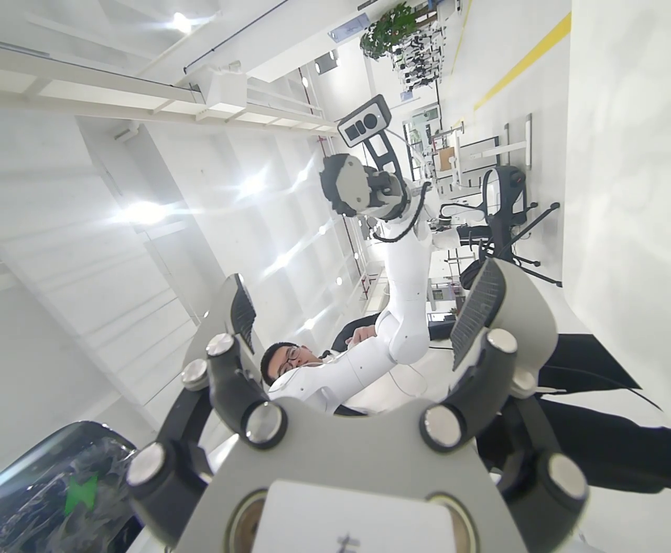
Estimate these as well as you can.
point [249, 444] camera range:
0.06 metres.
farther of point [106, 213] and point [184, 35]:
Point [184, 35].
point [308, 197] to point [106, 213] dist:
4.00 metres.
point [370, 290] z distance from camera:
7.67 metres.
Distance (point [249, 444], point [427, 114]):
7.51 metres.
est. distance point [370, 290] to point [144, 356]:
5.53 metres.
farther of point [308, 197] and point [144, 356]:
Point [308, 197].
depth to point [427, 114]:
6.18 metres.
